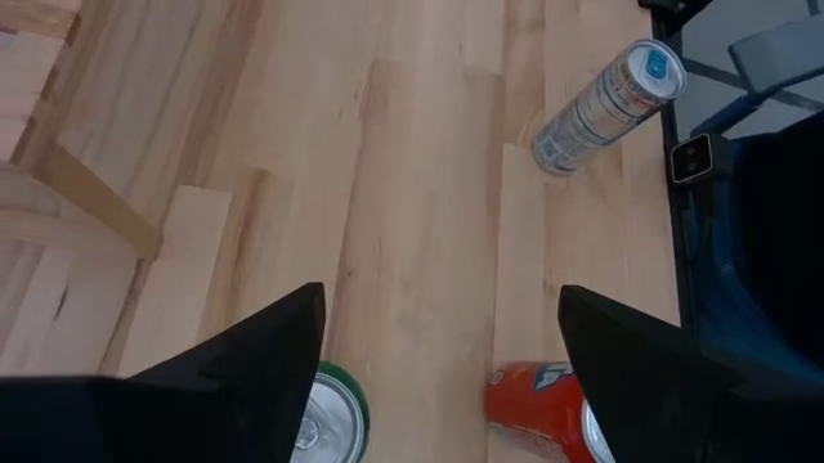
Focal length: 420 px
Question: Suppose I mirror this picture across its horizontal axis. Would the red can at (538, 410) then appear on the right or left?
Answer: Right

Question: After a quarter turn clockwise of the image, which of the blue-and-silver can at (641, 81) or the red can at (538, 410) lies closer to the right edge?
Answer: The blue-and-silver can

Question: If a person looks straight into the lens, is the green Sprite can at (332, 435) on their right side relative to the red can at (538, 410)?
Answer: Yes

Question: Which object has less sideways clearance from the picture's left border, the green Sprite can at (332, 435) or the blue-and-silver can at (641, 81)?
Answer: The green Sprite can

Question: Does reaching the green Sprite can at (332, 435) with the camera take a longer move than reaching the blue-and-silver can at (641, 81)?
Answer: No

